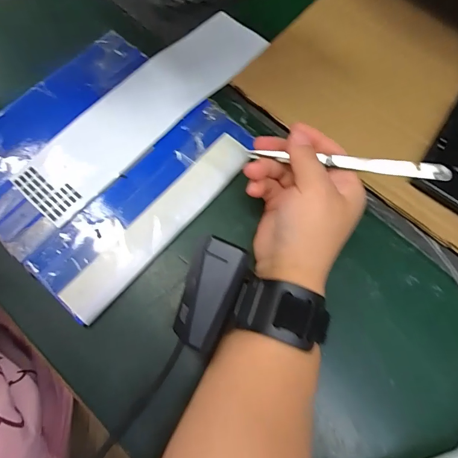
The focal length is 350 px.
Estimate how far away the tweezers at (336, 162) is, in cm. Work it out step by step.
Edges: (248, 151), (451, 174)
Physical size parallel to the image plane ≈ 14.7 cm
Apparent size = √((451 - 248)² + (174 - 151)²) = 204 px
Distance from the camera = focal length · physical size / apparent size = 350 · 14.7 / 204 = 25.2 cm
